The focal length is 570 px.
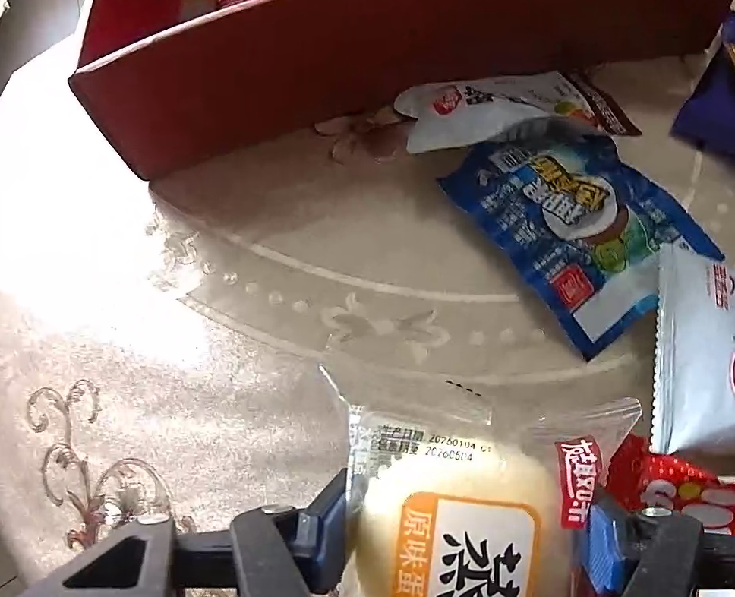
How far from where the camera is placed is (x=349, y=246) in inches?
7.88

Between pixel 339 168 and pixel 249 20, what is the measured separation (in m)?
0.07

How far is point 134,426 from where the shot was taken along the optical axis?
0.603 ft

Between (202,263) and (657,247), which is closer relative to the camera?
(657,247)

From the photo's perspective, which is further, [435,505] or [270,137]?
[270,137]

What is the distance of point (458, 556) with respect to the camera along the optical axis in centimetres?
10.6

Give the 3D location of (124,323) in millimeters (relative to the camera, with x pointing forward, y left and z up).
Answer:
(201, 93, -8)

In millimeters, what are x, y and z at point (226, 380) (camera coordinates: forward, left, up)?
(186, 48, -27)

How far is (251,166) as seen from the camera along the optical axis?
222 millimetres

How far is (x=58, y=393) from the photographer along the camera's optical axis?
0.636 ft

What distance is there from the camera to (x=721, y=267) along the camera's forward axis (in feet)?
0.53

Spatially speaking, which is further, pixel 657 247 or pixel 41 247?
pixel 41 247

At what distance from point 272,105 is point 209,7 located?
11.9cm

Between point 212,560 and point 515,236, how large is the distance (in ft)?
0.45

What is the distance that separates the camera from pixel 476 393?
0.17 m

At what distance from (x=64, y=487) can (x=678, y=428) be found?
209 millimetres

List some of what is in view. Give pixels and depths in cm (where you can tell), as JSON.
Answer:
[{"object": "red packet", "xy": [727, 493], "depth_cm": 12.9}, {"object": "blue packet", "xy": [575, 227], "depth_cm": 17.8}, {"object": "clear-wrapped steamed cake", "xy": [461, 554]}, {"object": "round bench", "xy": [157, 295], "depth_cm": 20.4}]

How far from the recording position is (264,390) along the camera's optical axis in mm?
183
